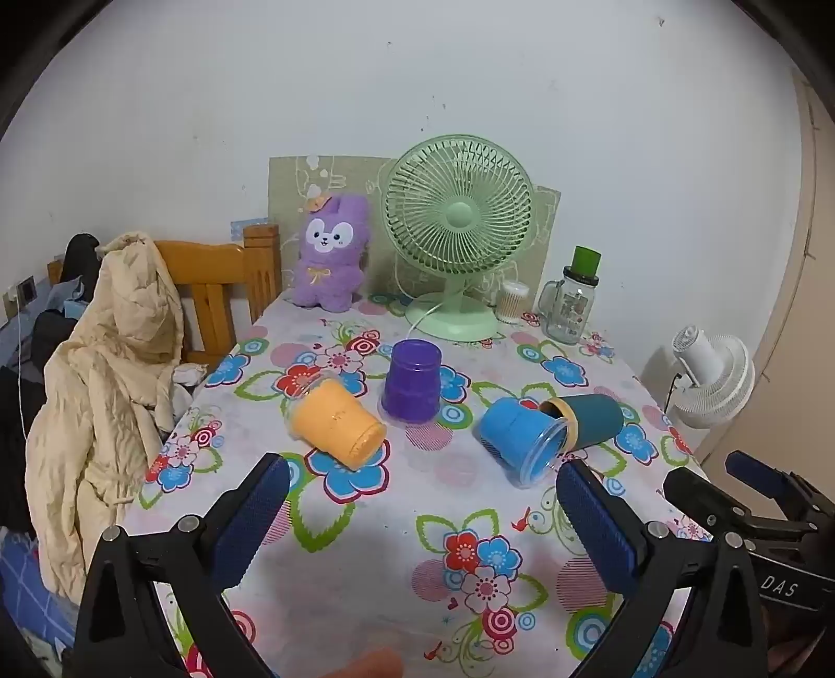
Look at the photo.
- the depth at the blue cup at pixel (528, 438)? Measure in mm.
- Somewhere near 278mm.
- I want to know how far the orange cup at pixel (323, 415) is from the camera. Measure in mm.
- Approximately 277mm.
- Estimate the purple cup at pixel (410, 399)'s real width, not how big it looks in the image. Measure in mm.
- I'd say 58mm.
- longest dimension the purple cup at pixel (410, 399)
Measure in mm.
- 92mm or so.
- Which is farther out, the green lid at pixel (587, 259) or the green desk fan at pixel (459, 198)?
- That's the green lid.
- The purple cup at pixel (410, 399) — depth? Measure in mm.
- It's roughly 337mm from the lens.
